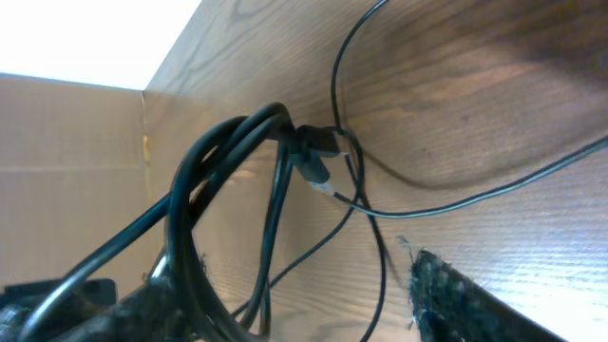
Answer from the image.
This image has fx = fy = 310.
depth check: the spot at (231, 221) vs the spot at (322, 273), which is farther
The spot at (231, 221)

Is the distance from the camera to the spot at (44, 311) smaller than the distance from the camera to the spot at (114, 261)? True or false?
True

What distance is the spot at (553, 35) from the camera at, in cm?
Around 18.7 centimetres

